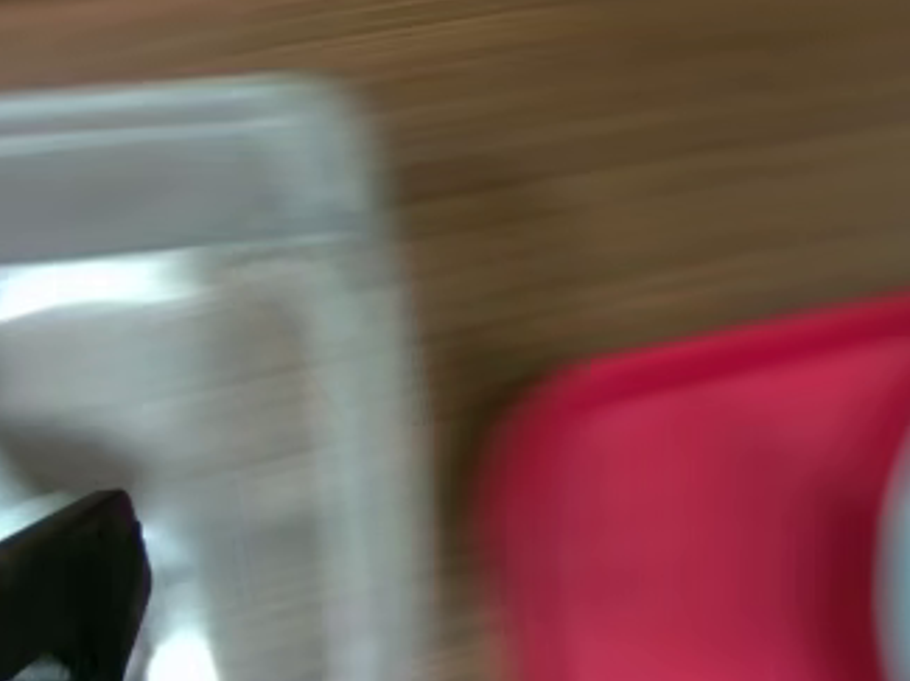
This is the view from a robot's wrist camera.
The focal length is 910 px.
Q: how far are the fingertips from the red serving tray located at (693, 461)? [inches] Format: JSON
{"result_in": 7.8}
